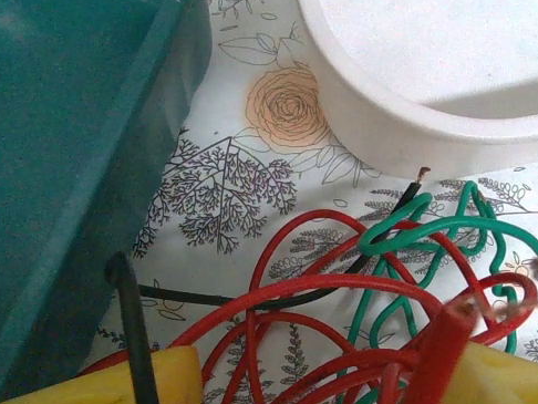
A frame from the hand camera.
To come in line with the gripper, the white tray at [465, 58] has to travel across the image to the left.
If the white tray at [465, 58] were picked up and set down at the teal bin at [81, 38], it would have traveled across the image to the left.
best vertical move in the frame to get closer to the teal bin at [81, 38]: up
